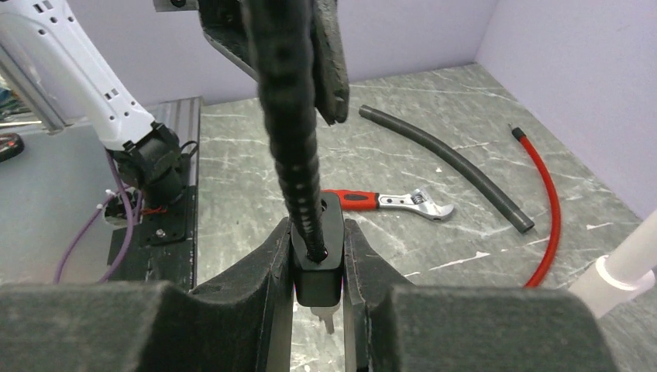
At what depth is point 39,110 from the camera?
680 millimetres

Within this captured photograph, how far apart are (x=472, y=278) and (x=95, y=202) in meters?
0.632

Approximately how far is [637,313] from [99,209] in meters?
0.824

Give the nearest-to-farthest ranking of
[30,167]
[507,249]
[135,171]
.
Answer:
1. [135,171]
2. [507,249]
3. [30,167]

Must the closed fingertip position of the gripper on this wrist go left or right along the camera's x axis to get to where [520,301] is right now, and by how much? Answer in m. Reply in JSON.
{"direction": "right", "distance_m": 0.025}

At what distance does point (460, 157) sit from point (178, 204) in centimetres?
50.5

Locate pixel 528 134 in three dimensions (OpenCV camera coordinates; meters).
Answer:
(0.396, -0.102, 0.684)

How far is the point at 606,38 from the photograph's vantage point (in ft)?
1.825

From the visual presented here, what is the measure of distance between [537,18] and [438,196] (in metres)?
0.444

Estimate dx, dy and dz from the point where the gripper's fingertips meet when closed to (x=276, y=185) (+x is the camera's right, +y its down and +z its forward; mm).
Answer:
(-99, -17, 457)

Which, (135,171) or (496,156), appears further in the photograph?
(496,156)

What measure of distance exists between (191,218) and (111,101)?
8.42 inches

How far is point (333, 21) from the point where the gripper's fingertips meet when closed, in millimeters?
85

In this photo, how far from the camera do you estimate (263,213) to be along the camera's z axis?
1.849ft

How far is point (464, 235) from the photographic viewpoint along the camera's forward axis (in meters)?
0.529

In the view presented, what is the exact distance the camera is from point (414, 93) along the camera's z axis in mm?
785

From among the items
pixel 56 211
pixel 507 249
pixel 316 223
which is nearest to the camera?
pixel 316 223

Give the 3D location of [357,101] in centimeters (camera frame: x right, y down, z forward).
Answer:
(5.2, -18.8, 76.7)

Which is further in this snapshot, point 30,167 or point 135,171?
point 30,167

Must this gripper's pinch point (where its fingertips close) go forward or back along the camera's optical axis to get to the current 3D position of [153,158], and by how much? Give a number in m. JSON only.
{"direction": "forward", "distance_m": 0.332}

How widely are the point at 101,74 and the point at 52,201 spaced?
316mm

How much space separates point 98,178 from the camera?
0.618m

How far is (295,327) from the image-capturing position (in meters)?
0.060

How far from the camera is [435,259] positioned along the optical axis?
0.502m

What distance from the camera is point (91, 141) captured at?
0.689 meters

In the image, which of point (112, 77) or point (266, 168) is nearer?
point (112, 77)

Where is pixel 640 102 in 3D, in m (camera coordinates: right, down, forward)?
(0.479, -0.128, 0.521)
